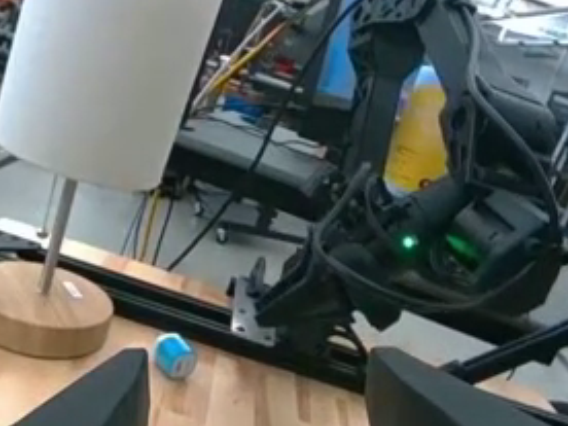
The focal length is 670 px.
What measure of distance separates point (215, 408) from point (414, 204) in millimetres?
247

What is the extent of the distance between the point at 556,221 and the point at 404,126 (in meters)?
0.670

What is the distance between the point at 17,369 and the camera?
524mm

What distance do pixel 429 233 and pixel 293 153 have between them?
701 mm

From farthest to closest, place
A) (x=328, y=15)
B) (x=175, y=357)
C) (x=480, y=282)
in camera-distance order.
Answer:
1. (x=328, y=15)
2. (x=175, y=357)
3. (x=480, y=282)

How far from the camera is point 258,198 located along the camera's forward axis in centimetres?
104.4

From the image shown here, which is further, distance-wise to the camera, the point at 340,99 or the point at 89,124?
the point at 340,99

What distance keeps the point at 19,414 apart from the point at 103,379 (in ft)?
1.443

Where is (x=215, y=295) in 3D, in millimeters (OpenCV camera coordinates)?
(-84, 99, 793)

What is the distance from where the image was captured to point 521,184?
0.500 meters

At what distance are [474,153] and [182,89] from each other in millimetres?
235

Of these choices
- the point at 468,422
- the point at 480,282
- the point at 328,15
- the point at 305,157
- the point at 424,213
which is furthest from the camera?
the point at 305,157

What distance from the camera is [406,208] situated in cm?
53.8

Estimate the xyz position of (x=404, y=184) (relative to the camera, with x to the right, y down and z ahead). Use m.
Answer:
(0.193, -0.045, 1.129)

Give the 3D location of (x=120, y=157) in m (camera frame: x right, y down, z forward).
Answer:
(-0.132, -0.045, 0.530)

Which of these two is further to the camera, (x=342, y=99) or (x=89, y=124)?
(x=342, y=99)

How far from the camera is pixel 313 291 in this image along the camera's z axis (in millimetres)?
673

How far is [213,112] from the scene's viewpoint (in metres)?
1.311

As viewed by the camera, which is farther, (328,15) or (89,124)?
(328,15)

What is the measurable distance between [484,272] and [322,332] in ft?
0.899

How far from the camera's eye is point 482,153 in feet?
1.654

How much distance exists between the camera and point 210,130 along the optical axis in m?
1.154

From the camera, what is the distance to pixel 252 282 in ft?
2.732
